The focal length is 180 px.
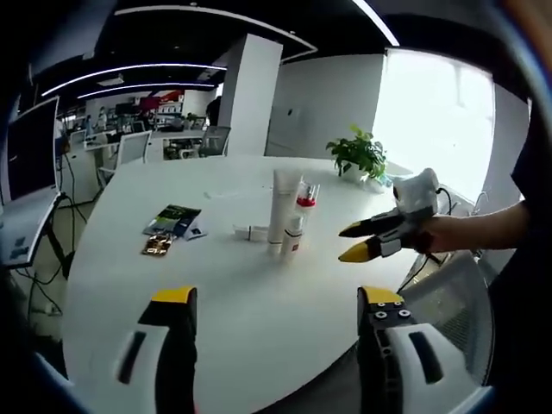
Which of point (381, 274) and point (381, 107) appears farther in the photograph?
point (381, 107)

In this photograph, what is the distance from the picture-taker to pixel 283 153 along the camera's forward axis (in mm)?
3710

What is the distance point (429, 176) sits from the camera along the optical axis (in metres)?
0.195

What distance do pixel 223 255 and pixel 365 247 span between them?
27.6cm

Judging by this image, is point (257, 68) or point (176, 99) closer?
point (257, 68)

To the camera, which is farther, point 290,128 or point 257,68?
point 290,128

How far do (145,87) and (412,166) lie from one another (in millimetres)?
7066

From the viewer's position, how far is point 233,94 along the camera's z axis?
7.885 ft

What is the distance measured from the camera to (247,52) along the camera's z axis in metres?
2.078

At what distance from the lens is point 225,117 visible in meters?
2.698

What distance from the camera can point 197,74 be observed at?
4407 millimetres

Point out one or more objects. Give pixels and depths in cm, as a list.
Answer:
- potted plant [360,155]: 97.4 cm
- dark-green pamphlet [176,221]: 43.0 cm
- gold sachet [158,247]: 33.4 cm
- tall white tube [284,207]: 34.9 cm
- white round table [241,303]: 27.0 cm
- red collar [305,203]: 36.7 cm

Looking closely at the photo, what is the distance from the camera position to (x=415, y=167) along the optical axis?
6.133ft

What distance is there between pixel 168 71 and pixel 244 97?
12.542 ft

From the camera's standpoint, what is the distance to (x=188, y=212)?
18.91 inches

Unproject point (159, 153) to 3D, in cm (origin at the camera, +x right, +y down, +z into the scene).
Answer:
(-153.8, -69.4, 188.7)

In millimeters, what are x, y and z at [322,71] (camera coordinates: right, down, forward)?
(792, -2517, 2607)

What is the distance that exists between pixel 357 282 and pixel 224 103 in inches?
126.82
